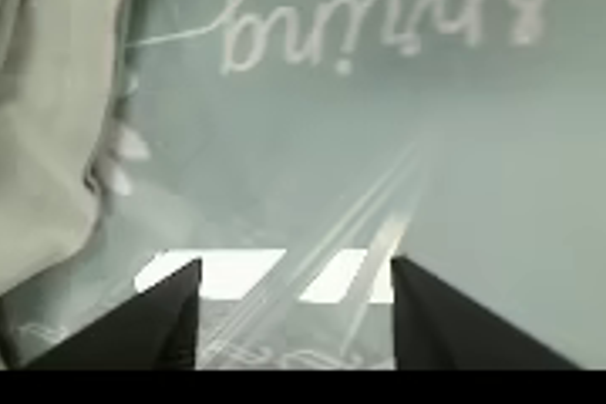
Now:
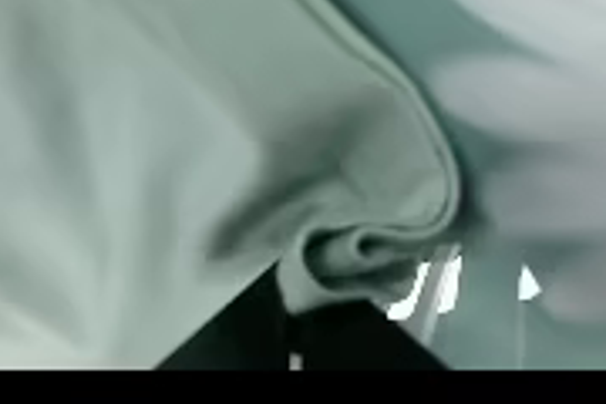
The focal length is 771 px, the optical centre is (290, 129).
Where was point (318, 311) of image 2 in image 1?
on the gripper
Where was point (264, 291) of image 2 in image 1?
on the gripper
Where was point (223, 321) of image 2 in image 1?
on the gripper
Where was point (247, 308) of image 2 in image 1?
on the gripper
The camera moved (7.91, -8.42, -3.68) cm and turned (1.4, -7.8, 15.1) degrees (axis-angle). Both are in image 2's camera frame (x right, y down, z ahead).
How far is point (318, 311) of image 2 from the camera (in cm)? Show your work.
In image 1: it moves with the camera, so can't triangulate
Depth ~ 16.3 cm
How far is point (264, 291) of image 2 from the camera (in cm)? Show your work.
In image 1: it moves with the camera, so can't triangulate
Depth ~ 16.8 cm
